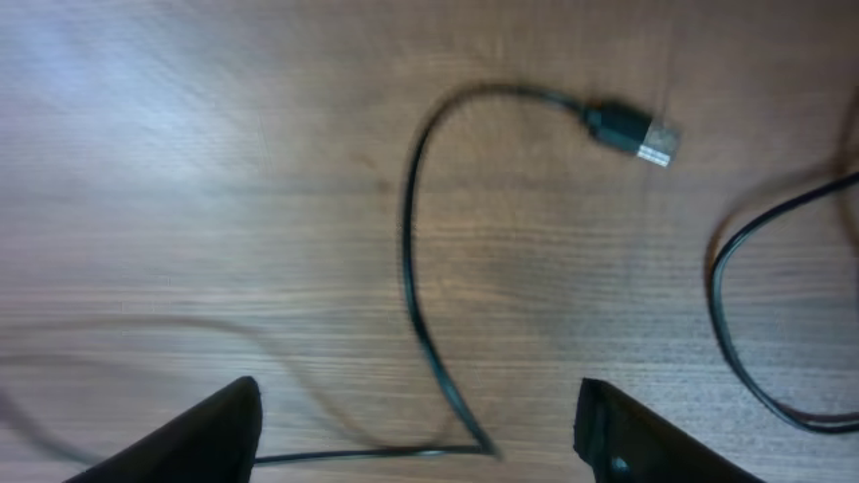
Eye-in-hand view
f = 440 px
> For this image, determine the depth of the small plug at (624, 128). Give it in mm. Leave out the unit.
156
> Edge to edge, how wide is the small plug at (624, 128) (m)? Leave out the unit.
0.014
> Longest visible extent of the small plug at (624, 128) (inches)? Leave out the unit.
1.4
